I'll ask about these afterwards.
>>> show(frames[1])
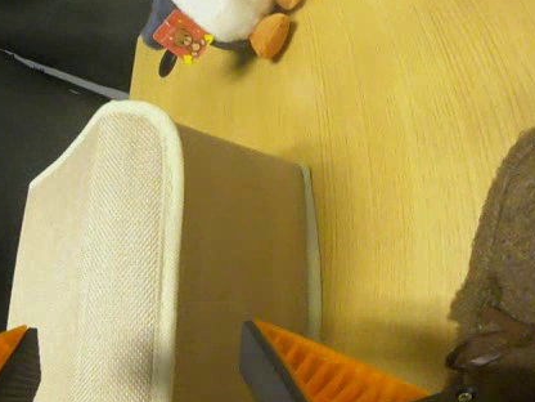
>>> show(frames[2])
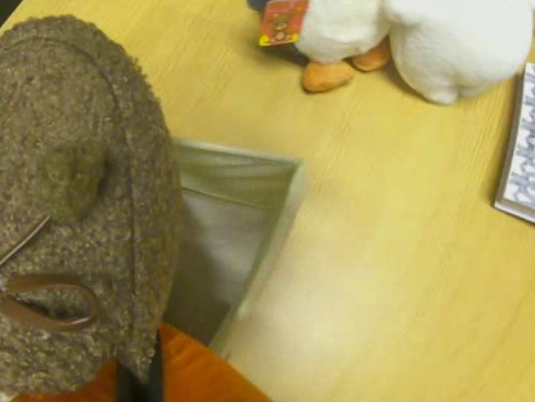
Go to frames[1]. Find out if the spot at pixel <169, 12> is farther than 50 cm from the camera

Nope

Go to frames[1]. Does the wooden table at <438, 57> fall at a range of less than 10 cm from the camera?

Nope

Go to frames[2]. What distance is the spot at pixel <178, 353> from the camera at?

12.1 cm

